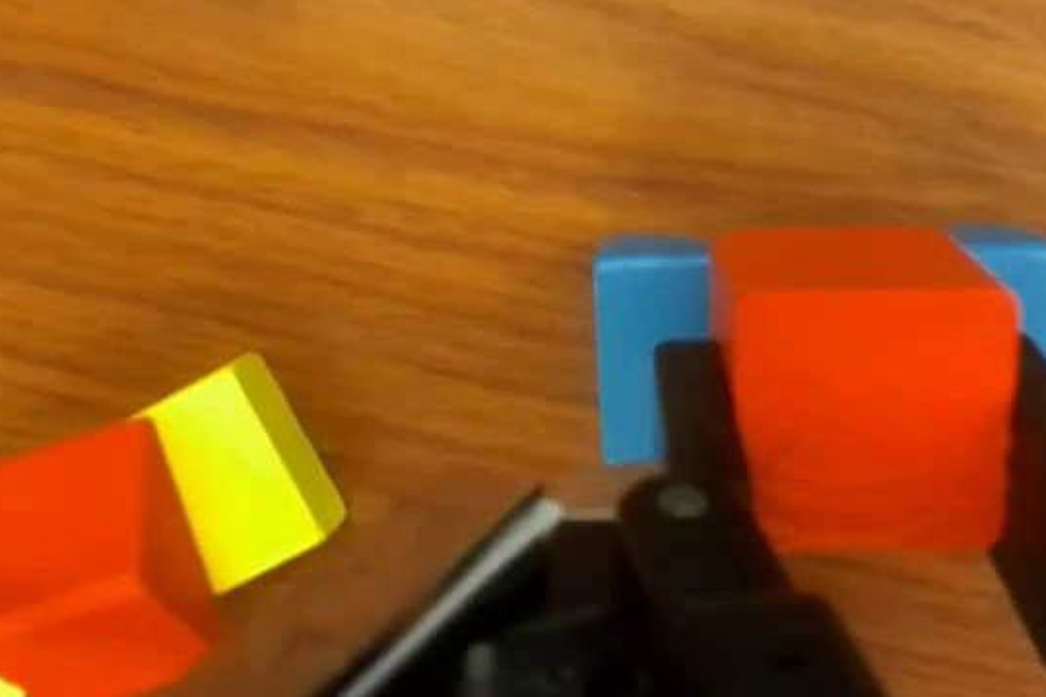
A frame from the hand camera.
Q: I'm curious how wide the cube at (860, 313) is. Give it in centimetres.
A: 3 cm
